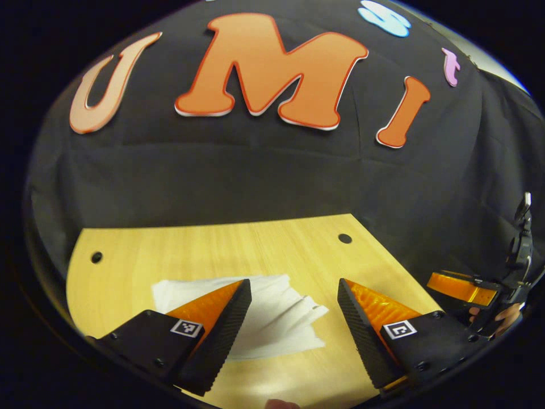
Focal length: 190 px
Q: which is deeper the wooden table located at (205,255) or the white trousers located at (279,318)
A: The wooden table.
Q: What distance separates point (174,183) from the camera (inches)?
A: Around 17.0 in.
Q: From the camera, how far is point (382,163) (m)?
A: Around 0.514 m.
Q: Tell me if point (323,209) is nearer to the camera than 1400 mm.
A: Yes.
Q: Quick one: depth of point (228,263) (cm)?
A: Around 46.7 cm.
